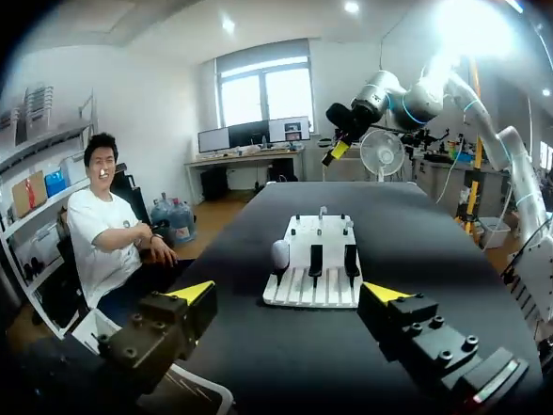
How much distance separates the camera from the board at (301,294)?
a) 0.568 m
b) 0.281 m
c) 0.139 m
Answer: b
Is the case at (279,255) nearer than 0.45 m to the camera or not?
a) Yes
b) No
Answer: a
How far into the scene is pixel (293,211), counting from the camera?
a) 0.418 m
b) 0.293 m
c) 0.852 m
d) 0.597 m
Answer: d
